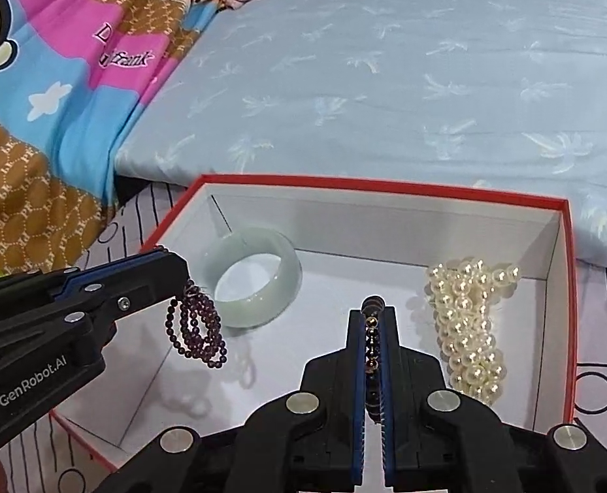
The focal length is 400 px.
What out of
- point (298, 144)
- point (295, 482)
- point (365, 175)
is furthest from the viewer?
point (298, 144)

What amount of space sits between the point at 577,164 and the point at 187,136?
13.06 inches

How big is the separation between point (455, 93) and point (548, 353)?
0.227 metres

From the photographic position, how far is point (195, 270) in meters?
0.274

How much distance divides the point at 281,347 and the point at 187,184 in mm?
183

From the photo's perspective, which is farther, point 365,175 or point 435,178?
point 365,175

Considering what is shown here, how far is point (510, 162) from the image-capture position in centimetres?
23.4

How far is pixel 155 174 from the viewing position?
36.5 centimetres

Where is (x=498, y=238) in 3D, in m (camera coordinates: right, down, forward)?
(0.104, -0.004, 0.198)

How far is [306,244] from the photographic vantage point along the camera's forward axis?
10.69 inches

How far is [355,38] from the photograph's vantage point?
1.387 feet

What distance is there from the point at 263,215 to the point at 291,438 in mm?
205

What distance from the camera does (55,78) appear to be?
0.424 metres

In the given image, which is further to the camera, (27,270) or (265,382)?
(27,270)

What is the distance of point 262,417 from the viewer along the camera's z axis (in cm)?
7.8

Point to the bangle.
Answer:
[257, 288]

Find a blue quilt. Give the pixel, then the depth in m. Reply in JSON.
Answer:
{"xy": [502, 66], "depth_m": 0.315}

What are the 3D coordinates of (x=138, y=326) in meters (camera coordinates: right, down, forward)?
(-0.105, 0.050, 0.236)

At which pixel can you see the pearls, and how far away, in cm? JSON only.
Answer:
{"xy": [469, 327], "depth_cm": 18.7}

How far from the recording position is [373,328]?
0.368 ft
